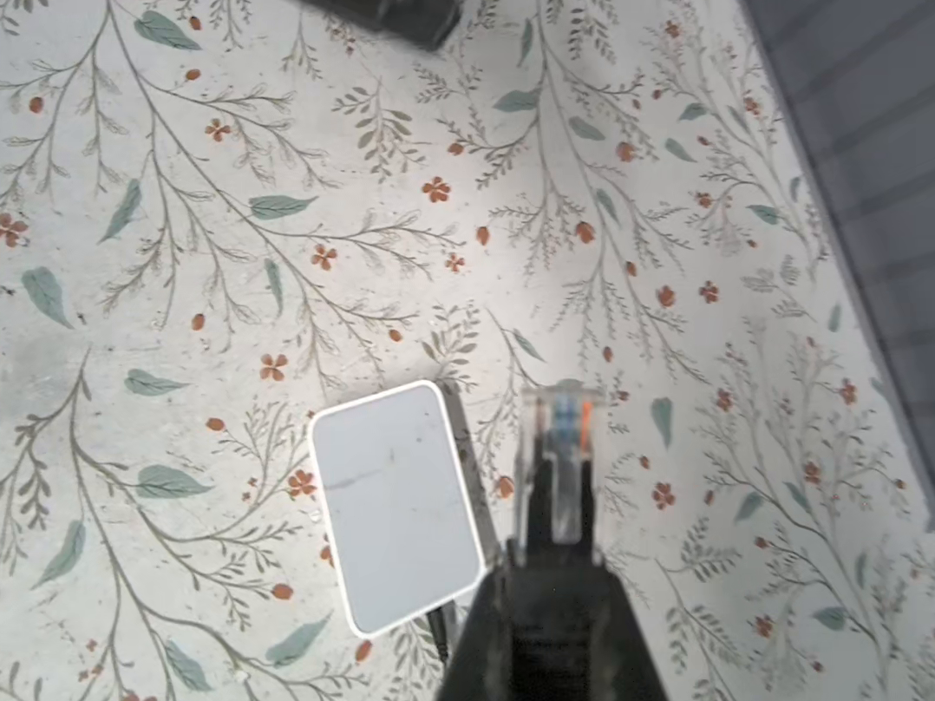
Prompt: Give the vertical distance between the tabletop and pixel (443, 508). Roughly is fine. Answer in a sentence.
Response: Its height is 2 centimeters.

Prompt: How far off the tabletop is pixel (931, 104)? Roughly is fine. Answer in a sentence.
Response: Its height is 10 centimeters.

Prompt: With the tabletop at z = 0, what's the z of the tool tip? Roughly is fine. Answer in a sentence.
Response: I'd estimate 25 centimeters.

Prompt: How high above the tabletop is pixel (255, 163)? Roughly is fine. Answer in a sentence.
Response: It's 0 centimeters up.

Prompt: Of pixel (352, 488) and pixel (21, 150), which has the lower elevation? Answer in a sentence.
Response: It's pixel (21, 150).

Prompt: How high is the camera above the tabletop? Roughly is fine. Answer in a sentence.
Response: It's 34 centimeters up.

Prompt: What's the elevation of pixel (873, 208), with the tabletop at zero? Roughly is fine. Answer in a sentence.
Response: It's 2 centimeters up.

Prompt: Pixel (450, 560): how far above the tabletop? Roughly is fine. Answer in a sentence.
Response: Its height is 2 centimeters.

